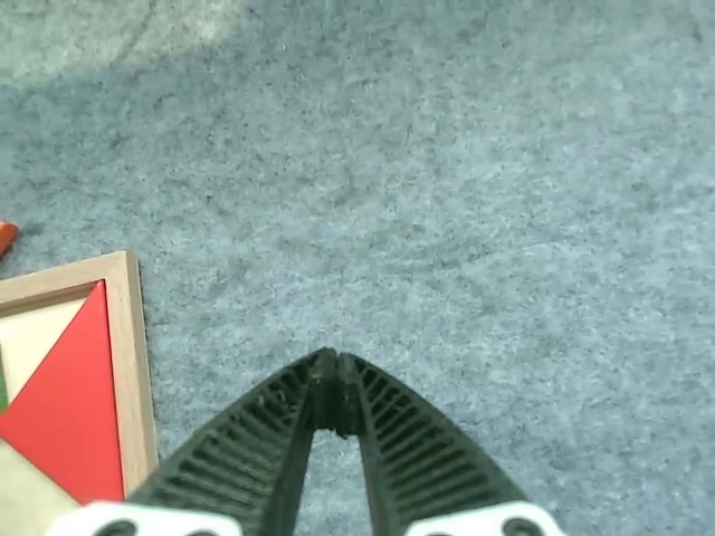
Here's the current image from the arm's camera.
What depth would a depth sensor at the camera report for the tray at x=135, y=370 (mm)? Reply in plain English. 191 millimetres from the camera.
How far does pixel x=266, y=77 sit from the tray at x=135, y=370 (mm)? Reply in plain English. They're about 136 millimetres apart.
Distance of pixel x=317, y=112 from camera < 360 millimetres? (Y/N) Y
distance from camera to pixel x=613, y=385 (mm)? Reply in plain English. It's 177 millimetres away.
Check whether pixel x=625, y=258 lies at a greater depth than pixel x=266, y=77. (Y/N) N
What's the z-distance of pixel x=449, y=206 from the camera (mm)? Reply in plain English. 202 millimetres from the camera.
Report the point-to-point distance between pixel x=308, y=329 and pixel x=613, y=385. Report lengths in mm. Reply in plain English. About 111 millimetres.
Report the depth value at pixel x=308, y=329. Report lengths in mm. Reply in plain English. Maybe 194 millimetres.
